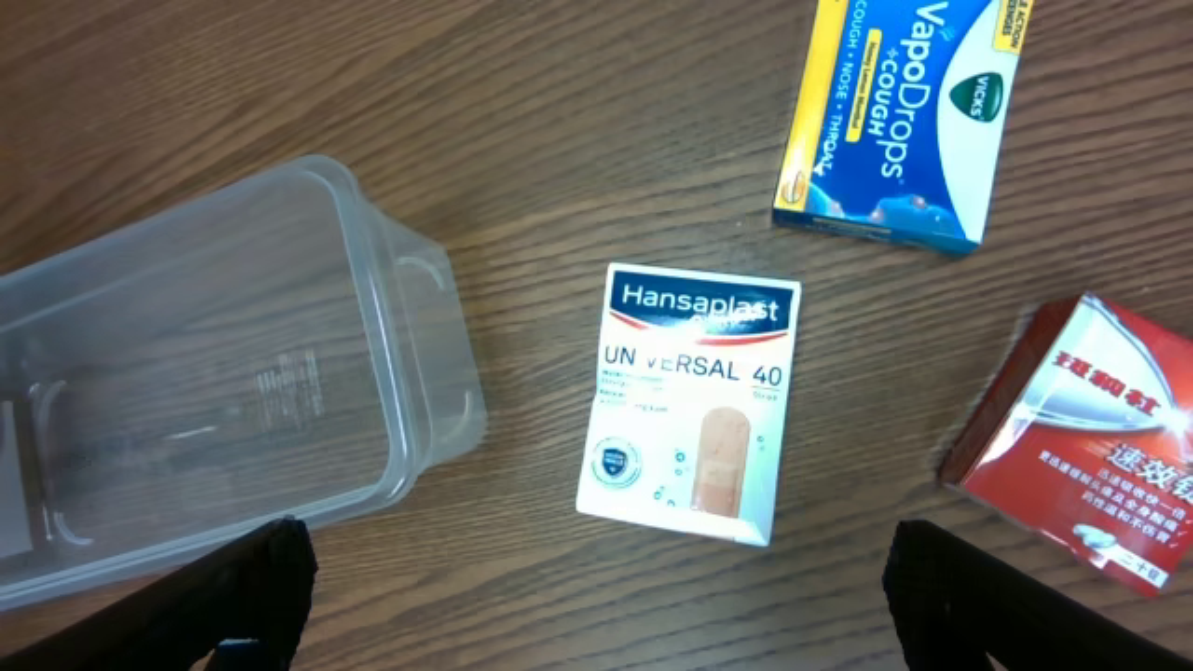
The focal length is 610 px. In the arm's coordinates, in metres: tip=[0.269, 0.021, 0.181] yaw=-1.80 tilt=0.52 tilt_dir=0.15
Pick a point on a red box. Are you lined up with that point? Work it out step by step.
Red box: at (1070, 455)
Where the gripper would land: (673, 439)
Offset right in the image ≈ 0.144 m
Offset up in the image ≈ -0.001 m
Image right, in the arm's axes = (cos(yaw), sin(yaw)) = (cos(-1.80), sin(-1.80)) = (-0.227, -0.974)
Image up, in the arm's axes = (-sin(yaw), cos(yaw)) = (0.974, -0.227)
Move = offset right · image right + offset up · image up = 0.144 · (-0.227, -0.974) + (-0.001) · (0.974, -0.227) = (-0.034, -0.140) m
Goal = tip + move = (0.269, 0.021) + (-0.034, -0.140) = (0.235, -0.119) m
Distance to move = √((-0.034)² + (-0.140)²) = 0.144 m
Lined up (within 0.02 m)? 0.144 ≥ 0.02, so no
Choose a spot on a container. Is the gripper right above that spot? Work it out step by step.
Container: at (243, 388)
Where the gripper would land: (673, 439)
Offset right in the image ≈ -0.244 m
Offset up in the image ≈ 0.017 m
Image right, in the arm's axes = (cos(yaw), sin(yaw)) = (cos(-1.80), sin(-1.80)) = (-0.227, -0.974)
Image up, in the arm's axes = (-sin(yaw), cos(yaw)) = (0.974, -0.227)
Move = offset right · image right + offset up · image up = -0.244 · (-0.227, -0.974) + 0.017 · (0.974, -0.227) = (0.072, 0.234) m
Goal = tip + move = (0.269, 0.021) + (0.072, 0.234) = (0.341, 0.255) m
Distance to move = √(0.072² + 0.234²) = 0.245 m
Lined up (within 0.02 m)? 0.245 ≥ 0.02, so no
